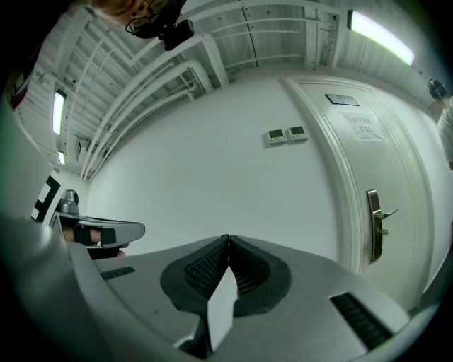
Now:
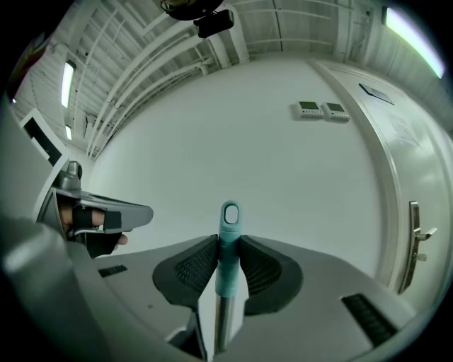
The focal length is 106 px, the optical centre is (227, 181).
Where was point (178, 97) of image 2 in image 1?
[172, 124]
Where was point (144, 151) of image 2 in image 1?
[153, 177]
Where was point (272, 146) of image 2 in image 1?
[250, 170]
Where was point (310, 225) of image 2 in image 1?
[277, 215]
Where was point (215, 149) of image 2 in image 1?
[215, 175]
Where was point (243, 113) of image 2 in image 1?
[229, 145]
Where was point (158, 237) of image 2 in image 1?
[185, 240]
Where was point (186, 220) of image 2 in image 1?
[204, 224]
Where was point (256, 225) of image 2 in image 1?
[246, 219]
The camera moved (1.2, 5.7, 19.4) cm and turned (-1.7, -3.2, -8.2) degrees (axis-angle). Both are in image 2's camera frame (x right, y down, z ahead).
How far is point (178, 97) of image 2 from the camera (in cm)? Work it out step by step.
Same point in image 1: (172, 124)
Lens distortion: too large to triangulate
Depth ≈ 70.4 cm
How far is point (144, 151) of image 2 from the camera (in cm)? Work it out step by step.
Same point in image 1: (153, 177)
Lens distortion: too large to triangulate
Depth ≈ 56.0 cm
